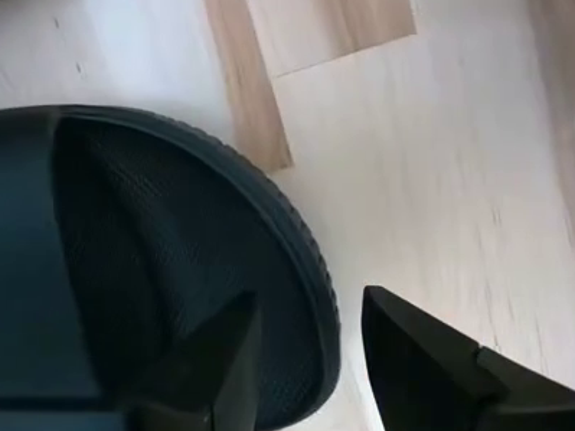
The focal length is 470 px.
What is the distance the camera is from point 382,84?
138 millimetres

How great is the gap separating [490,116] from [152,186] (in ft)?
0.33

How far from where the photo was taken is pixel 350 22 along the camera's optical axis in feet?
0.44

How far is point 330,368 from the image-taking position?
0.420ft

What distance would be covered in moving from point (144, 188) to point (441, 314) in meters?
0.10

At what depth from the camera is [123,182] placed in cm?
11.3

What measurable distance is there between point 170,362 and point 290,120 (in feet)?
0.29

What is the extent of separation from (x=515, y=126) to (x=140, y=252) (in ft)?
0.37

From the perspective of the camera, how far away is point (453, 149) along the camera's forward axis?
142 mm

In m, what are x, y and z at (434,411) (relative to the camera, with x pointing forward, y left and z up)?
(0.069, -0.022, -0.029)

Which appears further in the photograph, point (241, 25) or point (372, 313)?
point (241, 25)

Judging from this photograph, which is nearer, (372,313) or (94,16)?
(372,313)

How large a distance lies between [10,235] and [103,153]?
28mm

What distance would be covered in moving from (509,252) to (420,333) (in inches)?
3.36

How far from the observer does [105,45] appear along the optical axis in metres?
0.14

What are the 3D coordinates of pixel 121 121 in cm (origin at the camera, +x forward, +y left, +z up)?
(10.8, 3.9, 2.2)

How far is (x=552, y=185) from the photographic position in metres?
0.14

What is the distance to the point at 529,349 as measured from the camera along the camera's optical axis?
156 mm

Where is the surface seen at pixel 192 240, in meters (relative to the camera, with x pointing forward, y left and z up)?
(0.117, 0.024, -0.006)

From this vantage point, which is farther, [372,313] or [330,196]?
[330,196]

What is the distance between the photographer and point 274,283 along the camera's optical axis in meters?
0.12
